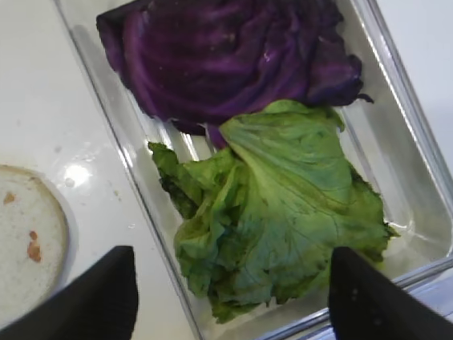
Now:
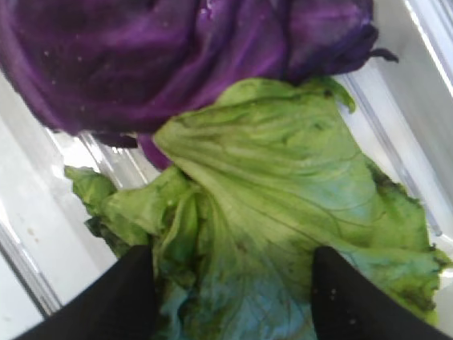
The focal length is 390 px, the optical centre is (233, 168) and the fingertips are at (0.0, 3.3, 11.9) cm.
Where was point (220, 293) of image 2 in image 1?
[248, 228]
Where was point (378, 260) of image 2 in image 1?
[349, 222]
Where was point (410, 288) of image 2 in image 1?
[368, 247]
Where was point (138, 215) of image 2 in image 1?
[200, 175]
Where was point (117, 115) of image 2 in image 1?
[199, 110]
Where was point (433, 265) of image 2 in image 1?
[384, 232]
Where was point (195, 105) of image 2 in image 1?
[248, 111]
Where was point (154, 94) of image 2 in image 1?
[225, 101]
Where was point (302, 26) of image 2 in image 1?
[318, 74]
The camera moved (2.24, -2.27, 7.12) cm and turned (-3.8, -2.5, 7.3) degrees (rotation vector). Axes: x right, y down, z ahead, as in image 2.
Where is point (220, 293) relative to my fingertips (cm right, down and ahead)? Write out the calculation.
Match in image 1: (248, 228)
Lens distortion: small
With the camera's turn undone = (248, 228) rotated by (3.8, 2.5, -7.3) degrees = (271, 199)
Disparity in y = 199 - 293 = -94 px
Pixels from centre = 199 - 168 = 31 px
Depth = (focal length × move down - pixels from centre × move ahead) / disparity = (390 × (-2.27) - 31 × 7.12) / (-94) = (-885.3 - 220.72) / (-94) = -1106.02 / (-94) = 11.8 cm
Right of the camera = (x - centre x) × depth / focal length = (220 - 233) × 11.8 / 390 = -0.4 cm
Down from the camera = (y - centre y) × depth / focal length = (293 - 168) × 11.8 / 390 = 3.8 cm
Offset = (right, down, depth) - fingertips = (-0.4, 3.8, 11.8) - (0.0, 3.3, 11.9) = (-0.4, 0.5, -0.1) cm
Between the fingers? yes
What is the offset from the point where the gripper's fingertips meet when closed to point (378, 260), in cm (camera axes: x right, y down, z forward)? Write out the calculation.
Match in image 1: (349, 222)
Lens distortion: small
With the camera's turn undone = (349, 222) rotated by (3.8, 2.5, -7.3) degrees = (371, 180)
Disparity in y = 180 - 260 = -80 px
Pixels from centre = 180 - 168 = 12 px
Depth = (focal length × move down - pixels from centre × move ahead) / disparity = (390 × (-2.27) - 12 × 7.12) / (-80) = (-885.3 - 85.44) / (-80) = -970.74 / (-80) = 12.1 cm
Right of the camera = (x - centre x) × depth / focal length = (378 - 233) × 12.1 / 390 = 4.5 cm
Down from the camera = (y - centre y) × depth / focal length = (260 - 168) × 12.1 / 390 = 2.9 cm
Offset = (right, down, depth) - fingertips = (4.5, 2.9, 12.1) - (0.0, 3.3, 11.9) = (4.5, -0.4, 0.2) cm
Between the fingers? maybe
